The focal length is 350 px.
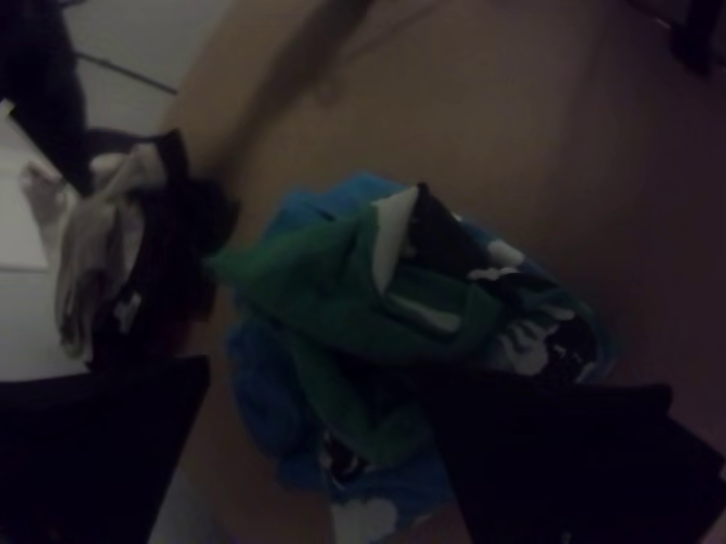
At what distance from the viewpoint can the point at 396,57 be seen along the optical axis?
0.913 feet

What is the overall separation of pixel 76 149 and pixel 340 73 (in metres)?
0.250

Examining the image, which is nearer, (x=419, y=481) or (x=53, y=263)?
(x=419, y=481)

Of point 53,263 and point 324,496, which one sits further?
point 53,263

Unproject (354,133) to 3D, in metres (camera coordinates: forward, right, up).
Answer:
(0.295, -0.005, 0.124)

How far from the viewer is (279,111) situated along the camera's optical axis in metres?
0.337

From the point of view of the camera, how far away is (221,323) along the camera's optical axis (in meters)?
0.354

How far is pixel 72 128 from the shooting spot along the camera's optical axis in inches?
5.61

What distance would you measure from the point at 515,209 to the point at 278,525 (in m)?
0.391

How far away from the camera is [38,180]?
11.10 inches

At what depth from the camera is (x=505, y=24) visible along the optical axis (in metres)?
0.232

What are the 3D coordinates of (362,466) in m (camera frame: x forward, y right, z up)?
(0.217, 0.004, -0.136)

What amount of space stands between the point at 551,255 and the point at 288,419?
0.753 ft

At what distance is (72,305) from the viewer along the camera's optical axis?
0.251m

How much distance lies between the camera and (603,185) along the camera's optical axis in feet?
0.659

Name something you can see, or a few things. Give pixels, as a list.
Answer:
- pale strip (393, 237)

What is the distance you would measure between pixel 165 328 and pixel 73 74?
13.42 inches

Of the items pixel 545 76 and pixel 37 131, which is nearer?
pixel 37 131
